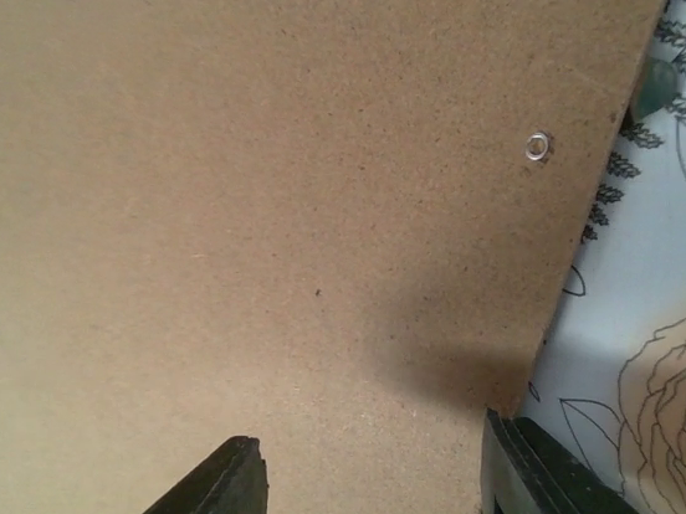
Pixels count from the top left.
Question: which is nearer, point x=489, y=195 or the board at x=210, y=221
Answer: Point x=489, y=195.

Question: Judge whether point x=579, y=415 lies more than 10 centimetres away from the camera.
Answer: No.

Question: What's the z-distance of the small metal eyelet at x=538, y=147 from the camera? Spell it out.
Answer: Eight centimetres.

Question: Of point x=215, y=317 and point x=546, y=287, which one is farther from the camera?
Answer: Point x=215, y=317.

